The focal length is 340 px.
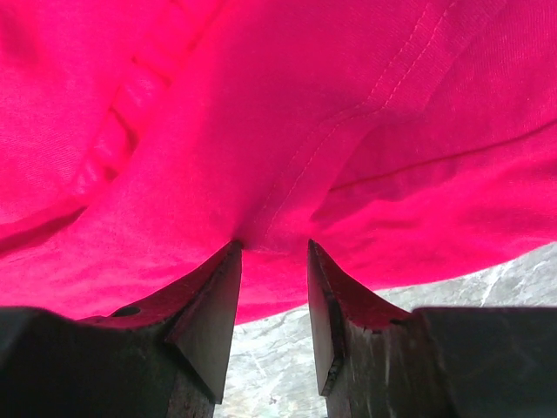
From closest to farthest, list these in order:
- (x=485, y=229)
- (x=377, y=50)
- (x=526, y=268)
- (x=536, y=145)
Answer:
1. (x=377, y=50)
2. (x=536, y=145)
3. (x=485, y=229)
4. (x=526, y=268)

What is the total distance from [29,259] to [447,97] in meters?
0.194

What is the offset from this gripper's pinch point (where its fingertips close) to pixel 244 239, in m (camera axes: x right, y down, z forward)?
(-0.012, -0.004, 0.001)

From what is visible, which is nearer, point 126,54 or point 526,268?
point 126,54

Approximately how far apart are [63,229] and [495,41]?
17.6cm

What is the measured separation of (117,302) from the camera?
0.189 meters

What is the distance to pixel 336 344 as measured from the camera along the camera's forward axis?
0.068 meters

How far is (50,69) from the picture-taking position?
10.6 centimetres

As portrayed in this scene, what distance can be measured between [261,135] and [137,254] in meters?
0.085

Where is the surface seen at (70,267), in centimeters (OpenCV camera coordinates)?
(-10.7, 3.0, 16.8)

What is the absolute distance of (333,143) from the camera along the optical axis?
0.409 ft

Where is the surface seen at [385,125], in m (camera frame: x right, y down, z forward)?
(0.037, -0.030, 0.127)

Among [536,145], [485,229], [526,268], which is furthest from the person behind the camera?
[526,268]

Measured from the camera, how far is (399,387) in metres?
0.040

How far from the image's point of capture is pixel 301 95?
0.112 m

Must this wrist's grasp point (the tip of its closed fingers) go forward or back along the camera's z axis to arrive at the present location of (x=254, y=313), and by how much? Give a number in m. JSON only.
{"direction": "forward", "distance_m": 0.039}

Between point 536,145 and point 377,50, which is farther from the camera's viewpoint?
point 536,145

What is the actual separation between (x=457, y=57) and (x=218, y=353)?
11.9 centimetres

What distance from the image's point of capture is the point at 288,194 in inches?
5.36

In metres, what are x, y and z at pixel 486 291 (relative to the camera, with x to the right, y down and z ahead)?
(0.122, 0.051, 0.206)

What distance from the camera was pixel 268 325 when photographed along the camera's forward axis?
0.740 feet

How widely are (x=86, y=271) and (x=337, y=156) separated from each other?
0.447ft

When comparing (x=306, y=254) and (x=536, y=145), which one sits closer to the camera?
(x=536, y=145)

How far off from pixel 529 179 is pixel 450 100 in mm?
50

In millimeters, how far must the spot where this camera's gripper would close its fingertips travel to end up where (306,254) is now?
23

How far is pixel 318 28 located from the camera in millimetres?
99

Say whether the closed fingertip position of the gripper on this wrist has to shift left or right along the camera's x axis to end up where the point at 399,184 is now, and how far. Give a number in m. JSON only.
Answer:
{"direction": "right", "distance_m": 0.051}
